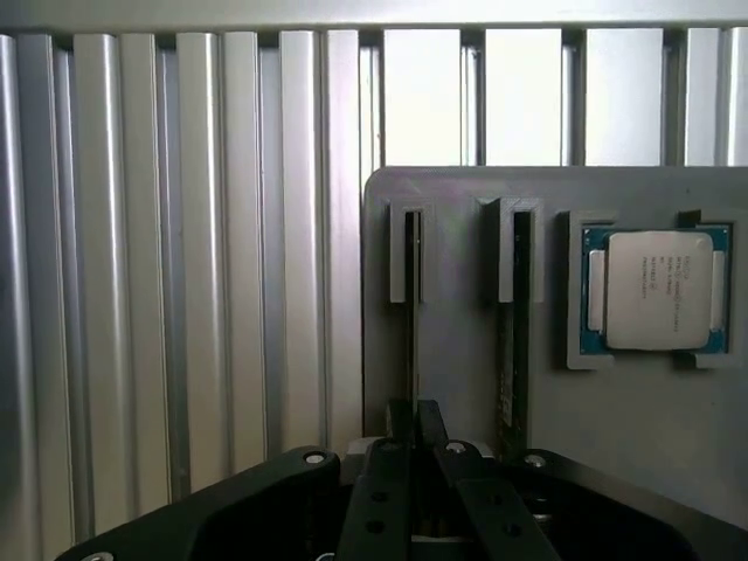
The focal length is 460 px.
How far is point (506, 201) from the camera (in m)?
0.153
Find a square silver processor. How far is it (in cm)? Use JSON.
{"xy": [658, 303], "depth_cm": 16.0}
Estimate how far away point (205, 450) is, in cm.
18.4
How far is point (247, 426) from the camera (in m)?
0.184
